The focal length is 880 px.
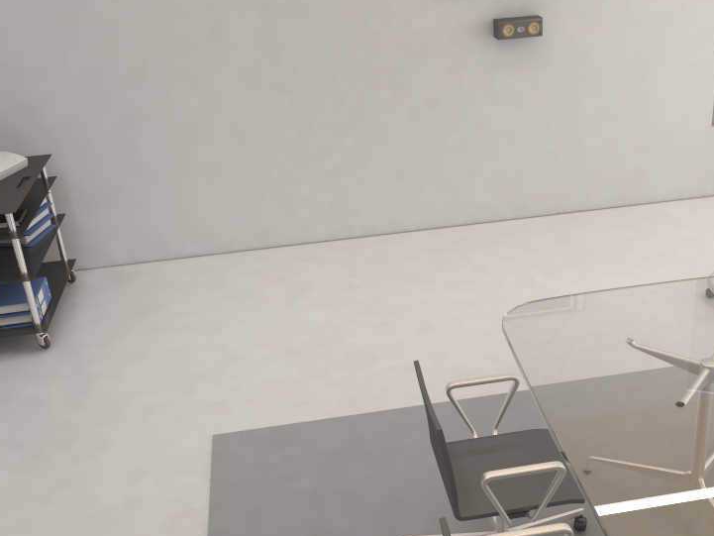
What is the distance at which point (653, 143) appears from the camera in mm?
6123

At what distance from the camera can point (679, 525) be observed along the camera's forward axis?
7.95 ft

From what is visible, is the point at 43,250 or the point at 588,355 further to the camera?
the point at 43,250

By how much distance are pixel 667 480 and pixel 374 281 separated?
122 inches

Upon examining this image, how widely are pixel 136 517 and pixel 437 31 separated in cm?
349

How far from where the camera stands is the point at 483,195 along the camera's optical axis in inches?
242

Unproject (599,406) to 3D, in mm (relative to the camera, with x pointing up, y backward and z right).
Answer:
(-470, -2948, 822)

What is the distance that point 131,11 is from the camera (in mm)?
5354

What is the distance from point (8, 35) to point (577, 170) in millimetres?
3800

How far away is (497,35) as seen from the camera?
5.57 m

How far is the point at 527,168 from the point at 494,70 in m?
0.75

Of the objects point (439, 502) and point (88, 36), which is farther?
point (88, 36)

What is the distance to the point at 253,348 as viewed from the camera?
4912 mm

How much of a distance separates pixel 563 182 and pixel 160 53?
287 centimetres

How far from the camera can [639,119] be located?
238 inches

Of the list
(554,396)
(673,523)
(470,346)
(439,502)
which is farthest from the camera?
(470,346)

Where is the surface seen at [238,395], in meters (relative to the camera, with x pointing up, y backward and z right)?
(-0.65, -4.50, -0.60)

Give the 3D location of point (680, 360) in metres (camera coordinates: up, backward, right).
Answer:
(-0.34, -3.16, 1.18)

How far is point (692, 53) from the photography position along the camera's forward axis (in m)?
5.87

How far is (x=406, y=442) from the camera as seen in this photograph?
403 cm

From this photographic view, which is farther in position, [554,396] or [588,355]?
[588,355]

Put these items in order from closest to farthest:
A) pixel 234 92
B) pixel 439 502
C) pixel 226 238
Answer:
1. pixel 439 502
2. pixel 234 92
3. pixel 226 238

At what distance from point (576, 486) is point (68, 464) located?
2.34 meters
